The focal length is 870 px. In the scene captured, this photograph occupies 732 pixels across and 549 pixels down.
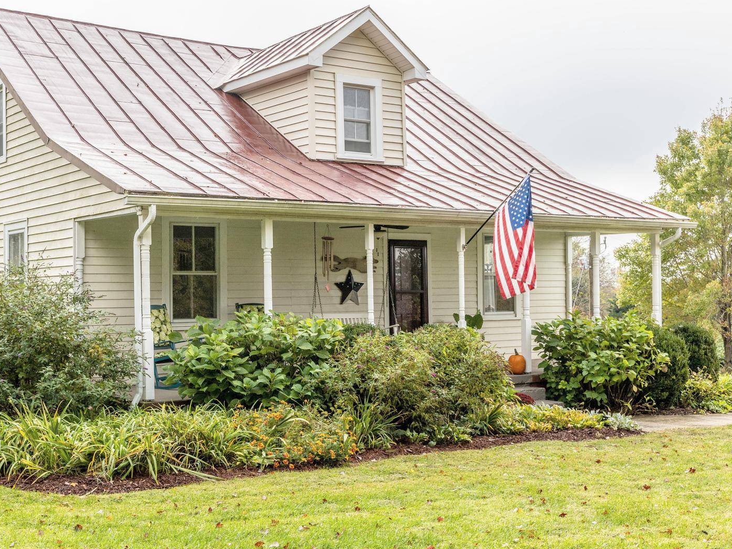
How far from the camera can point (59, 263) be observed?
12096mm

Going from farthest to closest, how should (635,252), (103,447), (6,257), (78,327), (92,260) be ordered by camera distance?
(635,252)
(6,257)
(92,260)
(78,327)
(103,447)

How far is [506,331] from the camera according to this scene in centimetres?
1591

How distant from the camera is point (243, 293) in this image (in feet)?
42.0

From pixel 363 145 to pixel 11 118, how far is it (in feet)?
18.8

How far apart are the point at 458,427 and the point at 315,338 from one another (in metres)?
1.96

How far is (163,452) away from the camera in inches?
317

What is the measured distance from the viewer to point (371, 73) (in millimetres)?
14837

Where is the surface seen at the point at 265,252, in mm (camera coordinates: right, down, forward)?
(-1301, -280, 11225)

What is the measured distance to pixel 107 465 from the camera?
7.73 m

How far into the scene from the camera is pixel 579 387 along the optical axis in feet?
42.6

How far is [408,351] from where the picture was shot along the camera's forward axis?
33.4 ft

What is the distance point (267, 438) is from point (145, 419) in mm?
1288

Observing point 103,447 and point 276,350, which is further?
point 276,350

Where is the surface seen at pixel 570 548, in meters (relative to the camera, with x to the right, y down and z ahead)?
(1.34, 1.80, 5.82)

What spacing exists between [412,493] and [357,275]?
22.6 feet

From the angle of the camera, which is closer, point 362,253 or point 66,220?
point 66,220

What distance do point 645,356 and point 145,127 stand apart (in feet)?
26.7

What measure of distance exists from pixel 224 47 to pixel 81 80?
13.4ft

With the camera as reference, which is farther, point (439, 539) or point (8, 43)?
point (8, 43)

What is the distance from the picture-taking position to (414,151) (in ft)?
52.4

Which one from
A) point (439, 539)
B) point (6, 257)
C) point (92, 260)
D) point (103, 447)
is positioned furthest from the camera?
point (6, 257)

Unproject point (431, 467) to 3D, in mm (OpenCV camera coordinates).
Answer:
(635, 1893, 8584)
